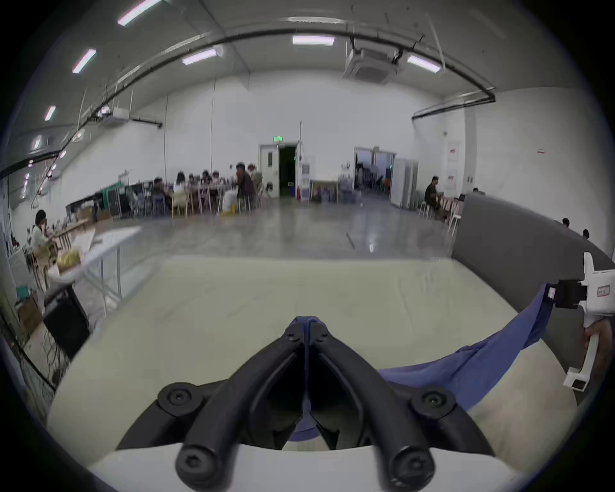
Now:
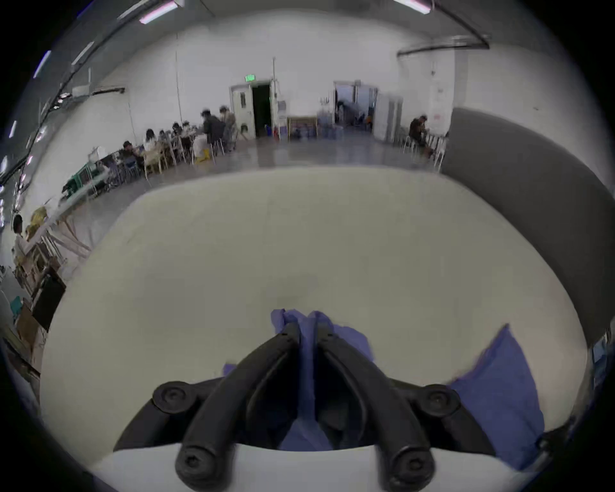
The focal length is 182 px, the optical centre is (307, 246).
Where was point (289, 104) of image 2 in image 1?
[313, 167]
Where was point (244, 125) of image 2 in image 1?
[270, 184]
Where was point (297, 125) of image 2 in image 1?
[318, 188]
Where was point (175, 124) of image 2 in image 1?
[205, 172]
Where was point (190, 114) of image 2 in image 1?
[219, 163]
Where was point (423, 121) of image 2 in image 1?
[436, 183]
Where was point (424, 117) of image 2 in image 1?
[437, 178]
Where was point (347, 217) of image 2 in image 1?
[360, 332]
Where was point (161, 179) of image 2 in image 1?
[186, 223]
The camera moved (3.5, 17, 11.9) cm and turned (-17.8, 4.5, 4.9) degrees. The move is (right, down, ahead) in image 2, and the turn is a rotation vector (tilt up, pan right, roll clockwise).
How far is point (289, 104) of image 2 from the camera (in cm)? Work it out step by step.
Match in image 1: (313, 167)
Lens distortion: too large to triangulate
Depth by eye: about 498.2 cm
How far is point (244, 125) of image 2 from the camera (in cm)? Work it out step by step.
Match in image 1: (270, 184)
Lens distortion: too large to triangulate
Depth by eye: about 497.5 cm
